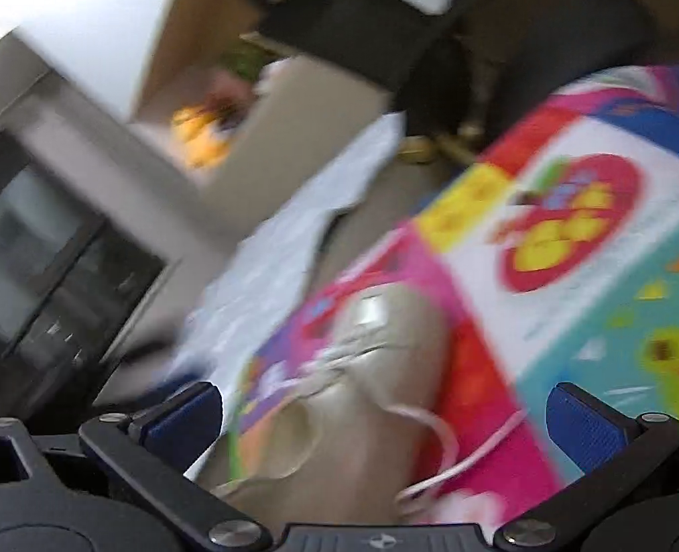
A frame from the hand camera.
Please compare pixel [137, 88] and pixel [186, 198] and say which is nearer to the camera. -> Looking at pixel [137, 88] and pixel [186, 198], the camera sits closer to pixel [137, 88].
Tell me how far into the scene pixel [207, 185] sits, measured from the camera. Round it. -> The camera sees pixel [207, 185] at a depth of 226 cm.
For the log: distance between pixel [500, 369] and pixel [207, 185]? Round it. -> Going straight from pixel [500, 369] to pixel [207, 185] covers 214 cm.
